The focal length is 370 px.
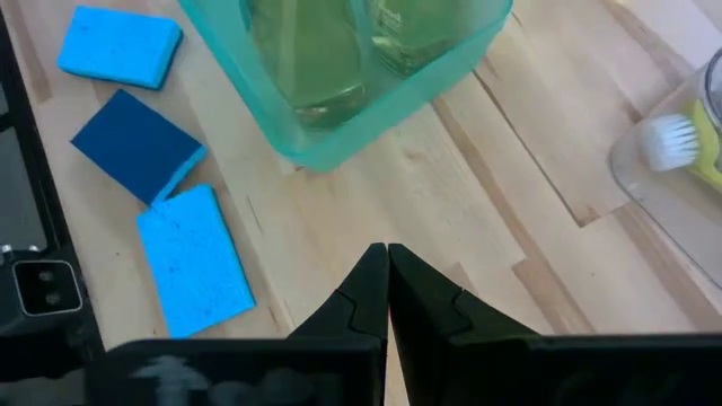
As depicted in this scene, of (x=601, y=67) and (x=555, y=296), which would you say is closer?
(x=555, y=296)

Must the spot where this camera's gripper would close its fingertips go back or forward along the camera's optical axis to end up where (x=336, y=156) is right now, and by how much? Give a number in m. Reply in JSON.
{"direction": "forward", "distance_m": 0.163}

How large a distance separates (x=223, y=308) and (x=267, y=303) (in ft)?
0.104

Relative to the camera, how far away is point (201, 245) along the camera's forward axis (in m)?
0.280

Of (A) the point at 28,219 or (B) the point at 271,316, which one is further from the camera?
(A) the point at 28,219

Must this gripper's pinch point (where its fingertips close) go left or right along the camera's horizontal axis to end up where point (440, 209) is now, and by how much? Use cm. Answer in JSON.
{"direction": "right", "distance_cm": 5.0}

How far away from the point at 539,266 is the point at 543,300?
0.024 metres

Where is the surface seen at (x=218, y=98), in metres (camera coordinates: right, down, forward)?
(-0.125, -0.092, 0.321)

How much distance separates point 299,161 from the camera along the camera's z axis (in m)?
0.246

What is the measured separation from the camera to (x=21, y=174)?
0.327m

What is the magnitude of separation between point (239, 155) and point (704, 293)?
354mm

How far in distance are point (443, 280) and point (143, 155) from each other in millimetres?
296

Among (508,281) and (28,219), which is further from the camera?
(28,219)

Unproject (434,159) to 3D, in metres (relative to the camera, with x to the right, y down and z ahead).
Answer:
(0.058, -0.034, 0.287)

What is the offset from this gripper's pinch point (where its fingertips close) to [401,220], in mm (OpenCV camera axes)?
(20, -5, 171)

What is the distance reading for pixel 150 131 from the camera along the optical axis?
0.302m

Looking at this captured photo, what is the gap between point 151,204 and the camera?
28.4cm

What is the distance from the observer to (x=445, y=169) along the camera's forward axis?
28.4 cm

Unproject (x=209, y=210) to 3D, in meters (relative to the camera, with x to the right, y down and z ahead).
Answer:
(-0.118, 0.005, 0.286)

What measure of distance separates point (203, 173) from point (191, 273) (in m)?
0.085

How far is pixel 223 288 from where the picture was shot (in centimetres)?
27.2

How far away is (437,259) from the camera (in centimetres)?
27.1

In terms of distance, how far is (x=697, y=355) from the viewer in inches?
1.40

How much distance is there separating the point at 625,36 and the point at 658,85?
0.154 feet

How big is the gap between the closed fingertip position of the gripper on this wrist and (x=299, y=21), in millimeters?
158
